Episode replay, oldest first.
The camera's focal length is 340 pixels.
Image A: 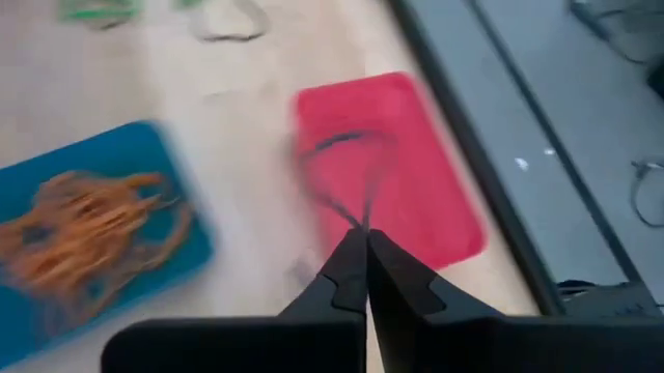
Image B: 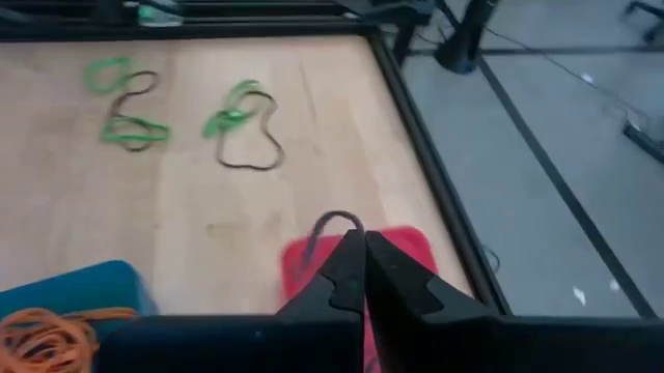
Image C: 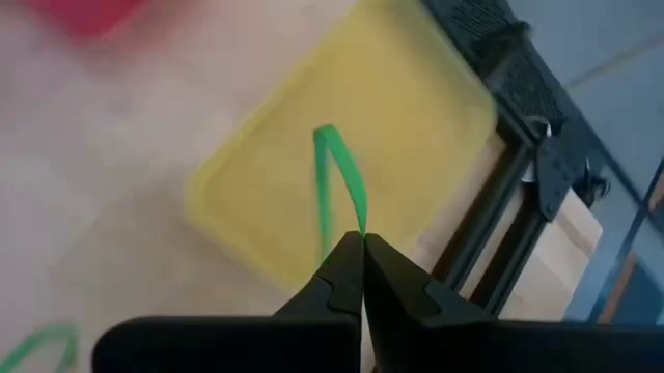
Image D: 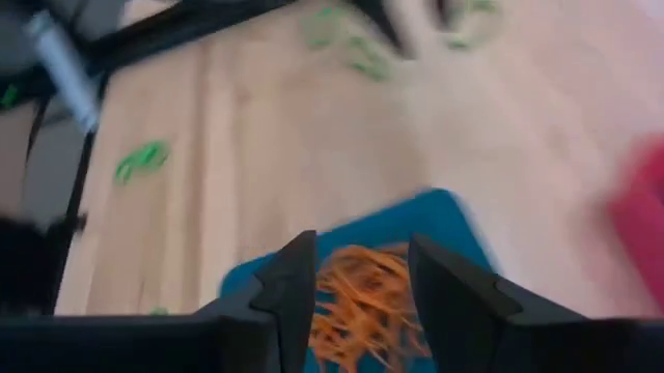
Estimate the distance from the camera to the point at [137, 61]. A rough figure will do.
around 0.5 metres

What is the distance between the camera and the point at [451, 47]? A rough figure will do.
around 0.4 metres

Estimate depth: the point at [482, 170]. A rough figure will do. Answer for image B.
around 1.6 metres

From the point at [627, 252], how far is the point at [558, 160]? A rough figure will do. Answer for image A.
around 0.5 metres

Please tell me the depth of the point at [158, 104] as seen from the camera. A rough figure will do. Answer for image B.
around 0.4 metres

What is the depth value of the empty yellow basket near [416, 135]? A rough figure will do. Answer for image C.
around 0.3 metres

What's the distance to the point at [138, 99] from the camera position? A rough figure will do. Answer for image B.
around 0.4 metres

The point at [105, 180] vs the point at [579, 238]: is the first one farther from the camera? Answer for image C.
no

